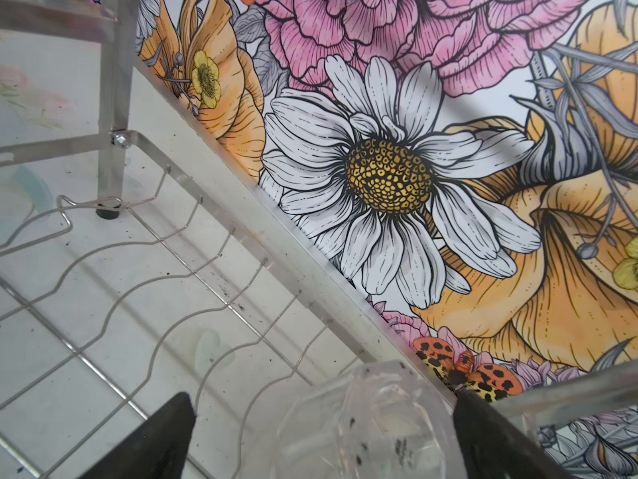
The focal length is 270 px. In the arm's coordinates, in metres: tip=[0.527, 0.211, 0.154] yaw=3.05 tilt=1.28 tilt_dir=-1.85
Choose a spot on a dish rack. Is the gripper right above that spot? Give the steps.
Dish rack: at (176, 291)
Spot straight below the gripper: (208, 466)
Error right in the picture ≈ -0.059 m
Error up in the picture ≈ 0.111 m
Picture right, in the arm's axes = (cos(yaw), sin(yaw)) = (cos(3.05), sin(3.05)) = (-0.996, 0.091)
Picture up, in the arm's axes = (-sin(yaw), cos(yaw)) = (-0.091, -0.996)
Move = error right * picture right + error up * picture up = -0.059 * (-0.996, 0.091) + 0.111 * (-0.091, -0.996) = (0.049, -0.116) m
Target = tip + move = (0.527, 0.211) + (0.049, -0.116) = (0.576, 0.095) m
Distance to move = sqrt(0.049^2 + (-0.116)^2) = 0.126 m
Lined up (within 0.02 m)? 0.126 >= 0.02, so no
